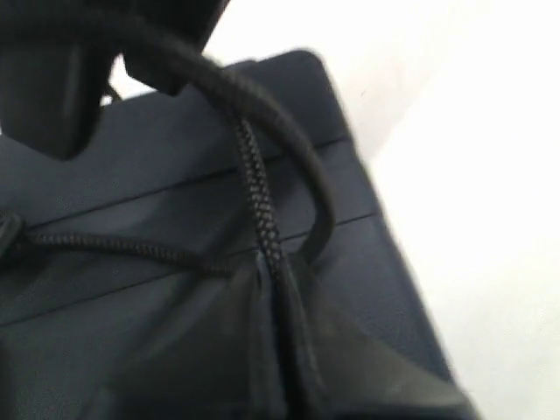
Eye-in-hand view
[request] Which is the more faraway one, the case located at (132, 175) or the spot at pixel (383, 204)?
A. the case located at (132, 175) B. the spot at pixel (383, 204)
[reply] B. the spot at pixel (383, 204)
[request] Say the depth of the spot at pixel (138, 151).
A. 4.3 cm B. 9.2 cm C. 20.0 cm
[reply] C. 20.0 cm
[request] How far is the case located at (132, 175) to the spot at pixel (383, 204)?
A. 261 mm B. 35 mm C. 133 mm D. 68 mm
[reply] C. 133 mm
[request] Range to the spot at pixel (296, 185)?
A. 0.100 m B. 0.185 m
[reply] B. 0.185 m
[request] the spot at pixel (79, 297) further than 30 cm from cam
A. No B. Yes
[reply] A. No
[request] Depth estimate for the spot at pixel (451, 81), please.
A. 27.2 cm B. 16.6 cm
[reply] A. 27.2 cm
